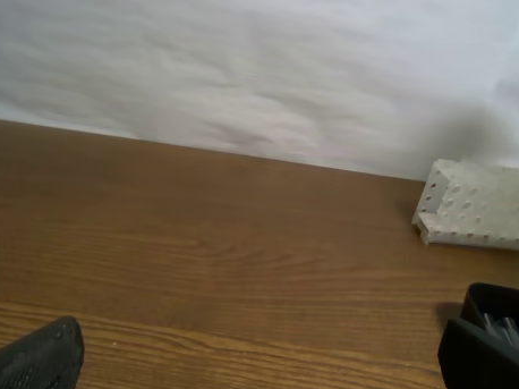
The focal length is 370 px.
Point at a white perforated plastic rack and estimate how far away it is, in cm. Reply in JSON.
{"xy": [491, 205], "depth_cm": 43.7}
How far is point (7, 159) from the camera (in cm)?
51.4
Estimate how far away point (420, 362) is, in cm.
30.5
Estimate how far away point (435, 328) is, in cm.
33.9
